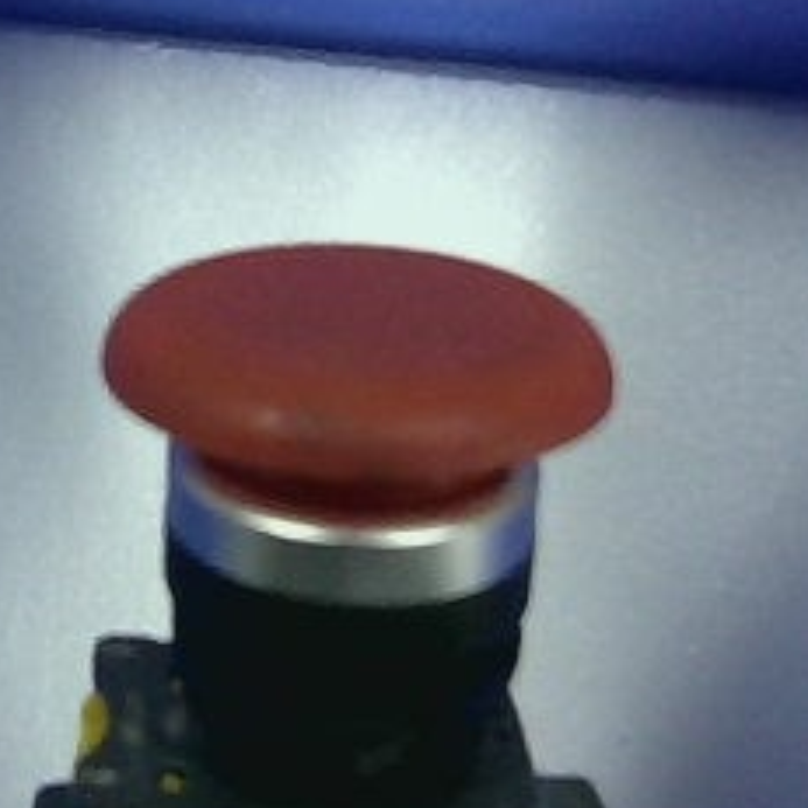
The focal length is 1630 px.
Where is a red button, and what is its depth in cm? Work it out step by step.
Position in the image: (351, 383)
Endpoints: (110, 383), (610, 383)
Size in the image = 610 - 110 = 500 px
Real size ≈ 4.2 cm
Depth = focal length * real size / size in the image = 1630 * 4.2 / 500 = 13.7 cm
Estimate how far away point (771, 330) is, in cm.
21.0
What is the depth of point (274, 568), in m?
0.131
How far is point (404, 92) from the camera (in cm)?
20.8
